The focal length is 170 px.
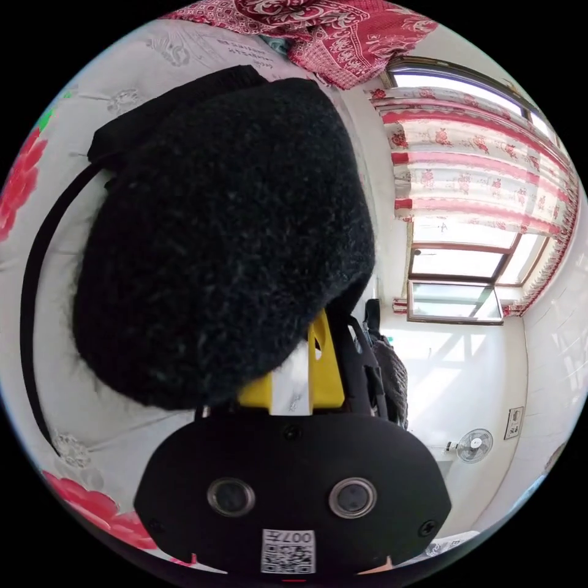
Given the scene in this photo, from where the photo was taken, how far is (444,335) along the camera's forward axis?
1.832 m

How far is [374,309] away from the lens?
89.4 cm

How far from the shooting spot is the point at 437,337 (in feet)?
6.174

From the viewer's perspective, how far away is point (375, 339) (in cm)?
79.9

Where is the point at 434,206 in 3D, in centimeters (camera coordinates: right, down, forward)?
(109.2, -73.3, 98.3)

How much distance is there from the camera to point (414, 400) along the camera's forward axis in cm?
162.0

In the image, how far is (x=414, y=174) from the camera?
0.866 m

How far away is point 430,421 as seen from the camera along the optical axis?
1364mm

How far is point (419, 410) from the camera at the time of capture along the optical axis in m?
1.519

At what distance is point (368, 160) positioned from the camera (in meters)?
0.965
